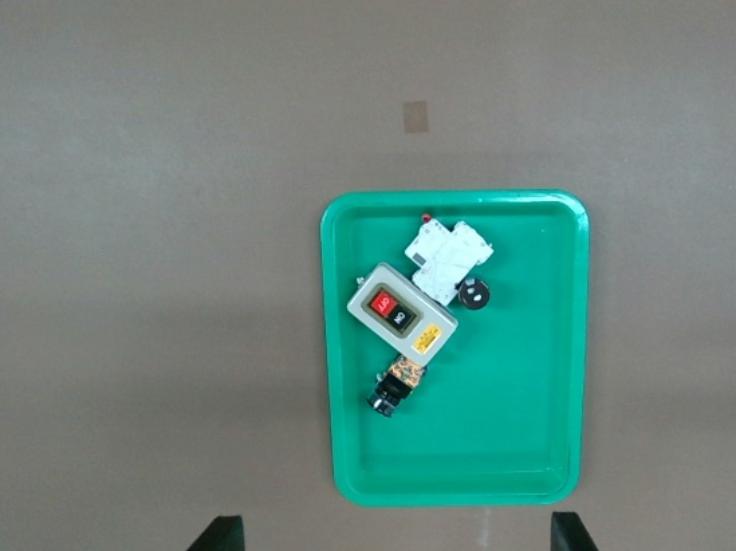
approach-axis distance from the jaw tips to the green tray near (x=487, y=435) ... 40.8cm
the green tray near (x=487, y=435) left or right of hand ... right
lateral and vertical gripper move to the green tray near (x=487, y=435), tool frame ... right 7.0cm, down 9.4cm
